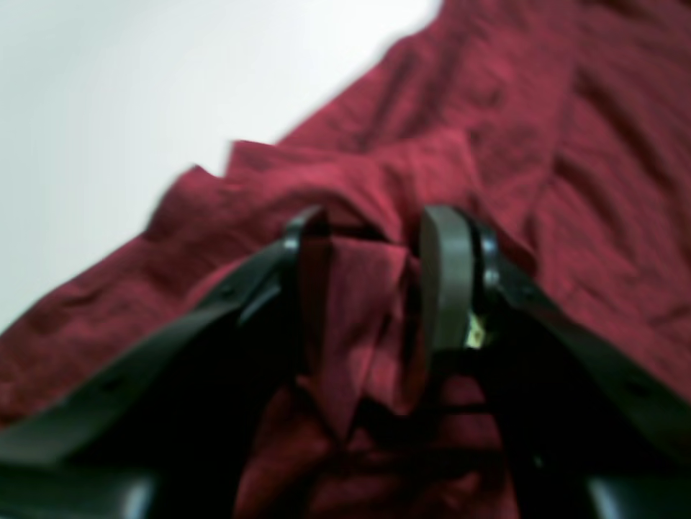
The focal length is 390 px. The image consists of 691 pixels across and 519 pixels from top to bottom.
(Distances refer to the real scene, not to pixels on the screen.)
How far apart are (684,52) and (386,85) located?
0.407 feet

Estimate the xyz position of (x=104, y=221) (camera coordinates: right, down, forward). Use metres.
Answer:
(-0.097, -0.015, 0.169)

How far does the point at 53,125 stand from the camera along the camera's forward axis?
0.602 feet

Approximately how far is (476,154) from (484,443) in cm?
10.2

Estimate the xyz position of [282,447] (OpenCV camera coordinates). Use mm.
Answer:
(-19, 59, 124)

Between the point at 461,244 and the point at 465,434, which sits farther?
the point at 465,434

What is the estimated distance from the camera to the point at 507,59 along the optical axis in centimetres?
15.3

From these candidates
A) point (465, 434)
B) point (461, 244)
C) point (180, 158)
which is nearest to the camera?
point (461, 244)

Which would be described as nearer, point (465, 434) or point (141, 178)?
point (465, 434)

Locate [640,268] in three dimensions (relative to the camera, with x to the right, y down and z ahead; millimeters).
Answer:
(110, 3, 134)

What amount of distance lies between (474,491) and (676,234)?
11.9 cm

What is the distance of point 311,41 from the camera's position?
0.557 feet

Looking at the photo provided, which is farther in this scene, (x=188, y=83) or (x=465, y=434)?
(x=188, y=83)

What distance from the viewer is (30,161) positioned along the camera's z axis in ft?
0.595

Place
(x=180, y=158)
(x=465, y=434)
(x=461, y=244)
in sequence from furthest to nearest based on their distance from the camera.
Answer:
(x=180, y=158)
(x=465, y=434)
(x=461, y=244)

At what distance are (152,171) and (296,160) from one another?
6.7 centimetres

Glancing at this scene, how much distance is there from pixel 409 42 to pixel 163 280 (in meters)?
0.133

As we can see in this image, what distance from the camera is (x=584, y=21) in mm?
153

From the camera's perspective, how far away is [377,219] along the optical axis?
11.9cm

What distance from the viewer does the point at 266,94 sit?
169 mm

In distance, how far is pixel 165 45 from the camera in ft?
0.596

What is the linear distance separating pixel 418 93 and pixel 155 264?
0.393ft

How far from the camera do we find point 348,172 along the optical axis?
0.125m
